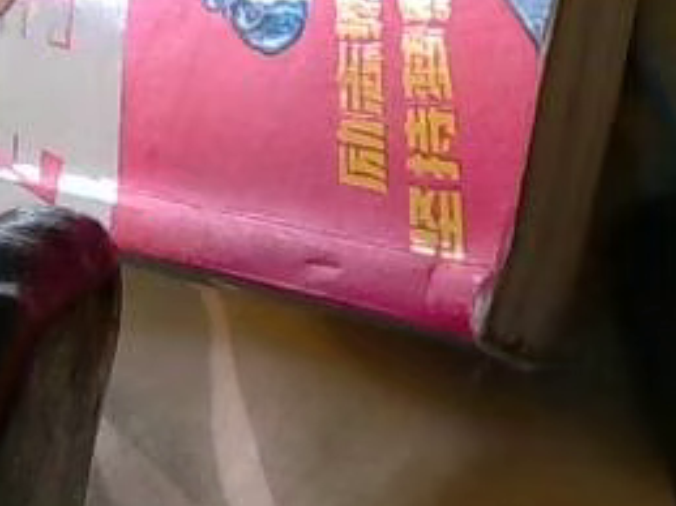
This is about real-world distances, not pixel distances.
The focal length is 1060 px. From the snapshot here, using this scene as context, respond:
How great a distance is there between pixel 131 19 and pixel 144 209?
2.3 centimetres

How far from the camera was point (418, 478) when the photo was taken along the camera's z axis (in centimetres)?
10.5

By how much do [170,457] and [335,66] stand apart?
5.8cm

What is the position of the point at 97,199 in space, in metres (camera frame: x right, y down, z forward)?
(-0.027, -0.006, 0.117)

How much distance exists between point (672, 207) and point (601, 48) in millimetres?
17

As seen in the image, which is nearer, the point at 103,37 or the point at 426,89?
the point at 426,89

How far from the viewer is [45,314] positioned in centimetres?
7.6

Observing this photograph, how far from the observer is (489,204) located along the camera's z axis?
0.273 ft

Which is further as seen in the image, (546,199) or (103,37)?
(103,37)

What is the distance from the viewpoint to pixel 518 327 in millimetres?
83

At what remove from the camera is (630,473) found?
0.303 ft

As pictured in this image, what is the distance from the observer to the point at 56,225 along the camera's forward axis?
9.7 centimetres

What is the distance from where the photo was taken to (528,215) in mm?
82

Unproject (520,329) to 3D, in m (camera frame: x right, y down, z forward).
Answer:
(0.014, 0.006, 0.083)

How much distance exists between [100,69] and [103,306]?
0.118 ft

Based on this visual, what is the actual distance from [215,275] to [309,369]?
1.8 centimetres

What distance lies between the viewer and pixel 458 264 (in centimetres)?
8.4

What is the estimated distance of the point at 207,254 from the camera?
0.344 feet

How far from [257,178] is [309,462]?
0.03m

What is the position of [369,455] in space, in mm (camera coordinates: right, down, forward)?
(3, 21, 109)
